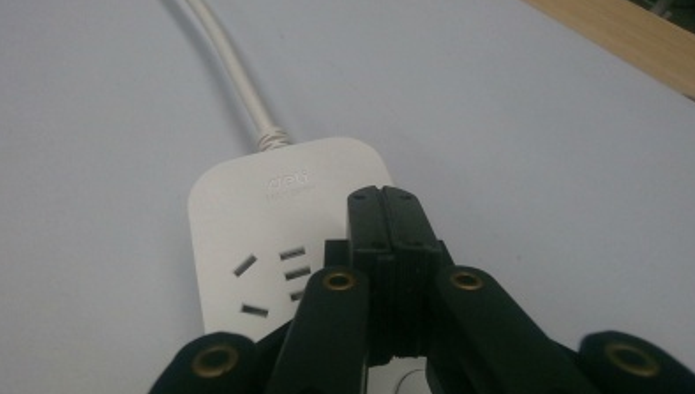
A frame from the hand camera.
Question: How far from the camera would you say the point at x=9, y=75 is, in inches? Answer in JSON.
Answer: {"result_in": 7.0}

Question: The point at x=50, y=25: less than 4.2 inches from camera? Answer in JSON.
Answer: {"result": false}

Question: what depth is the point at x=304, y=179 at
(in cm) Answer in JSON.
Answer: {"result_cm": 12.4}

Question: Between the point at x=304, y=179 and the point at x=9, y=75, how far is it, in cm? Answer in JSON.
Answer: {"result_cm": 16.7}

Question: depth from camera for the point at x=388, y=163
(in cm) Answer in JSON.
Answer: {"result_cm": 16.9}

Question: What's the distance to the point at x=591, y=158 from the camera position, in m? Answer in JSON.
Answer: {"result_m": 0.180}

